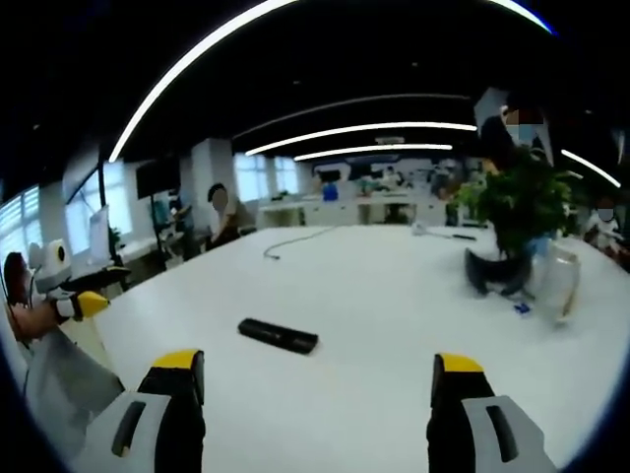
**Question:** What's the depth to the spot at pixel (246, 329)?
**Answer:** That's 33.5 cm.

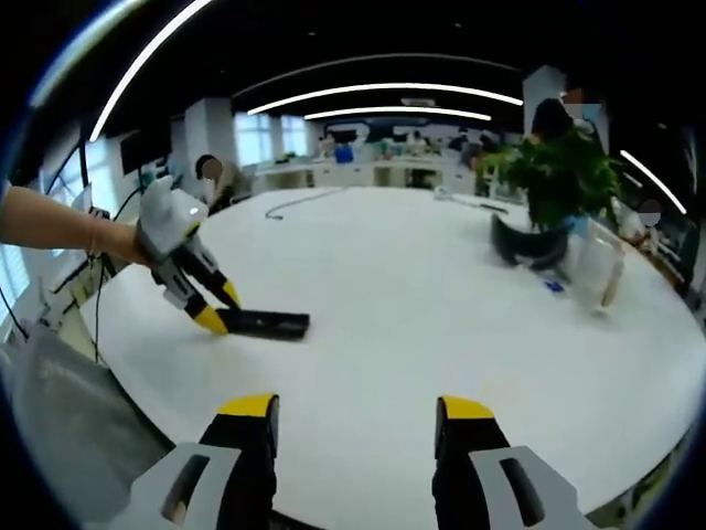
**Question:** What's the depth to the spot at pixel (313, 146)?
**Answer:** That's 426.7 cm.

